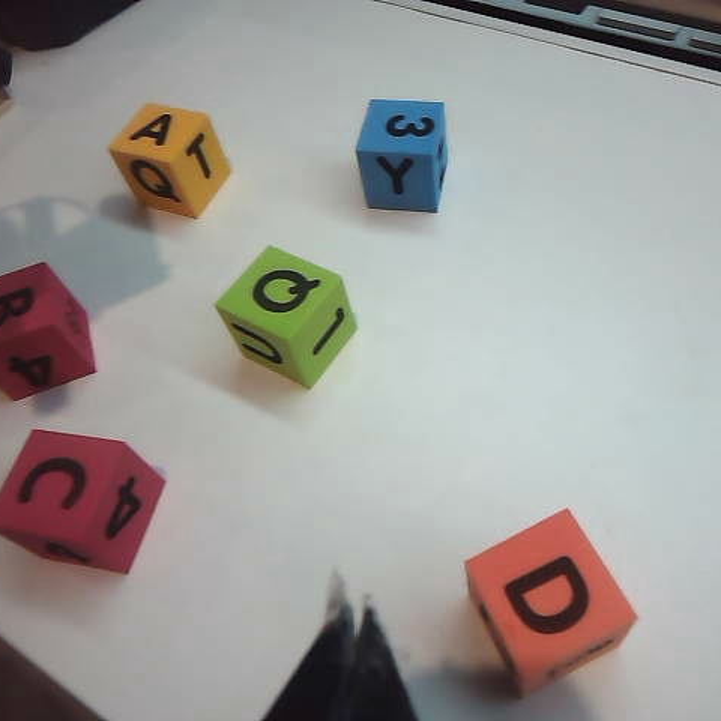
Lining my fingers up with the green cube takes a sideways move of 7 centimeters left.
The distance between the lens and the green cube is 36 centimeters.
